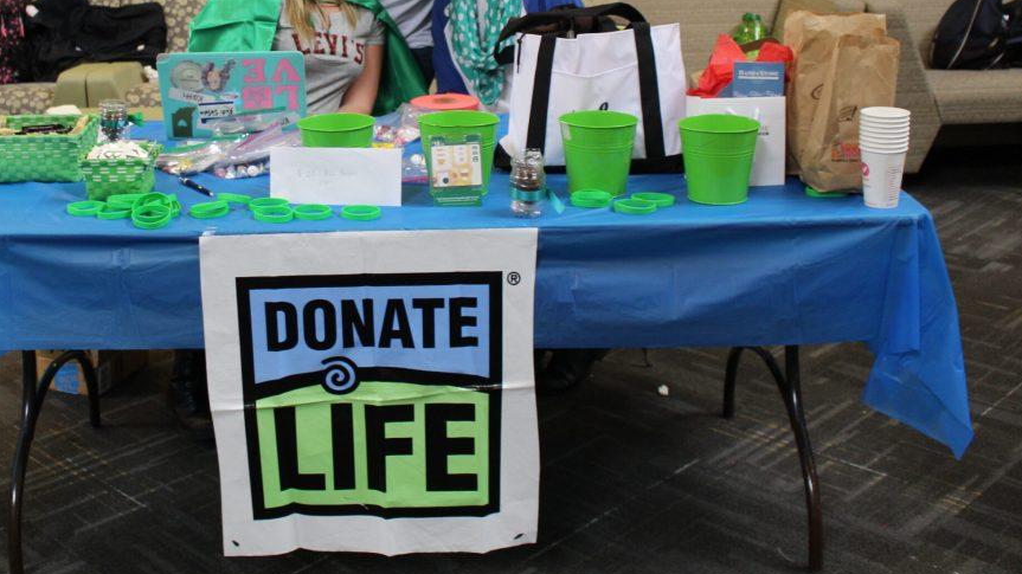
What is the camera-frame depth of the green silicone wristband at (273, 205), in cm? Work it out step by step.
Opposite edges: (249, 204), (291, 204)
Real span parallel to the image plane ≈ 7.2 cm
Apparent span = 291 - 249 = 42 px
Focal length ≈ 1270 px
Distance = focal length * real span / apparent span = 1270 * 7.2 / 42 = 217.7 cm
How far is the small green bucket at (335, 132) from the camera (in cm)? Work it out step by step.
Opposite edges: (299, 130), (373, 130)
Real span parallel to the image plane ≈ 13.5 cm
Apparent span = 373 - 299 = 74 px
Distance = focal length * real span / apparent span = 1270 * 13.5 / 74 = 231.7 cm
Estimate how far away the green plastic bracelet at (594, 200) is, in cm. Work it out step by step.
Opposite edges: (569, 197), (614, 197)
Real span parallel to the image plane ≈ 7.5 cm
Apparent span = 614 - 569 = 45 px
Distance = focal length * real span / apparent span = 1270 * 7.5 / 45 = 211.7 cm
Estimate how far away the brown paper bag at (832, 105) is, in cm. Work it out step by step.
Opposite edges: (841, 13), (841, 192)
Real span parallel to the image plane ≈ 29.6 cm
Apparent span = 192 - 13 = 179 px
Distance = focal length * real span / apparent span = 1270 * 29.6 / 179 = 210.0 cm
